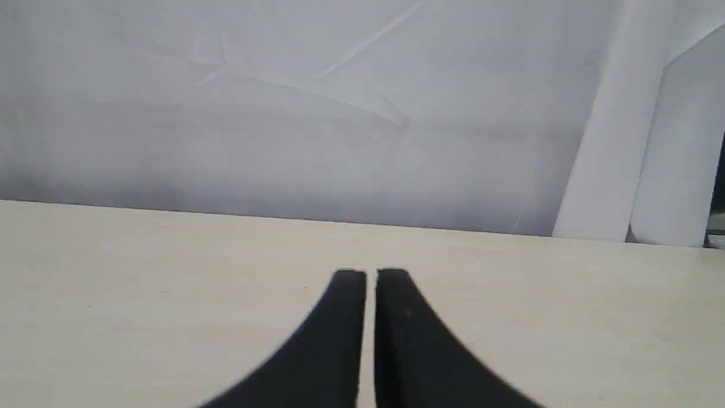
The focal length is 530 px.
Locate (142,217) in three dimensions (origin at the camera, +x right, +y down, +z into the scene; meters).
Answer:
(-0.279, 0.017, 0.682)

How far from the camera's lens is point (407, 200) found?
75.4cm

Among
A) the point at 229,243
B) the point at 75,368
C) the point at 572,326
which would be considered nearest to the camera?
the point at 75,368

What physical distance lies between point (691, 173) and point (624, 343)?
33.1 centimetres

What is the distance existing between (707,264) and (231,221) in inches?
24.28

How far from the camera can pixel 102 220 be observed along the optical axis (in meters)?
0.664

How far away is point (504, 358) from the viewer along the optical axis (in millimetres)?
476

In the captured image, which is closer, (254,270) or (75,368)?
(75,368)

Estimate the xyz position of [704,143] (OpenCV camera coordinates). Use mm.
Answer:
(449, -79, 703)

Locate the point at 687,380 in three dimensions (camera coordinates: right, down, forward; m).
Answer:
(0.281, 0.153, 0.468)

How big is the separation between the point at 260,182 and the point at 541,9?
1.400 feet

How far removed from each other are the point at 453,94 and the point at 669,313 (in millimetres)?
354

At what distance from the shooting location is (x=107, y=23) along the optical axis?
66.2 centimetres

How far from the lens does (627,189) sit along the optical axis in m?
0.724

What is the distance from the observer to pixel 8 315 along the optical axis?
1.546ft

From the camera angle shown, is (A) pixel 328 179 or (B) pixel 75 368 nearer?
(B) pixel 75 368

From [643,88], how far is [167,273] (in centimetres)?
60.7

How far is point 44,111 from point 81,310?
13.84 inches

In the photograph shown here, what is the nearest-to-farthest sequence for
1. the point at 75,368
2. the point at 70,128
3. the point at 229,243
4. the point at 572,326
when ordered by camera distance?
the point at 75,368 < the point at 572,326 < the point at 229,243 < the point at 70,128

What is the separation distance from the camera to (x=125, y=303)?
1.652 ft

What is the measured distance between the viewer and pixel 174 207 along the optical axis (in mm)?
759

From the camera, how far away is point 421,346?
8.3cm

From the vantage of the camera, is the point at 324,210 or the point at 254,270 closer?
the point at 254,270
